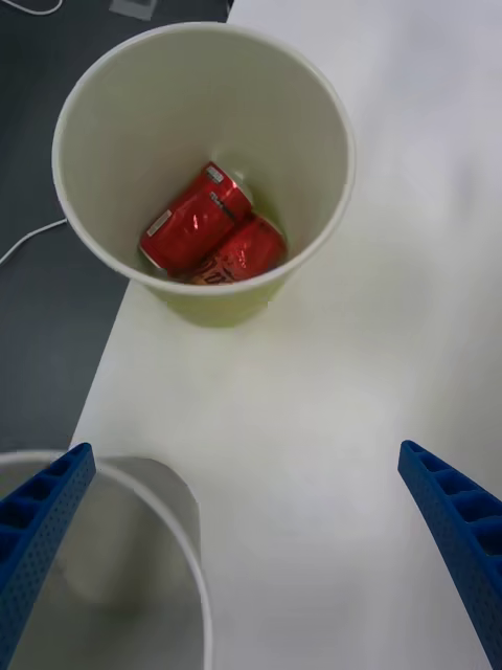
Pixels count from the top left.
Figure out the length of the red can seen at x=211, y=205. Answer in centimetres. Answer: 11.6
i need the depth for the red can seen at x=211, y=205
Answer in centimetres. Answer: 41.1
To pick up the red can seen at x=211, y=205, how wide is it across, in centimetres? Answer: 6.3
